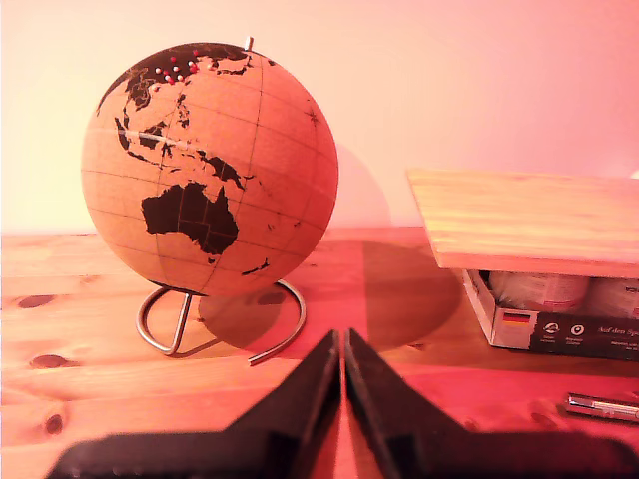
(1) Ignore everything else; how wide is the globe?
A. 11.3cm
B. 82.6cm
C. 42.6cm
D. 21.9cm
Solution: D
(2) how far the globe located at (210, 170) from the board located at (523, 219)
A. 67.0cm
B. 33.0cm
C. 95.3cm
D. 47.0cm
Solution: B
(3) distance camera the board
A. 25.7cm
B. 48.5cm
Solution: B
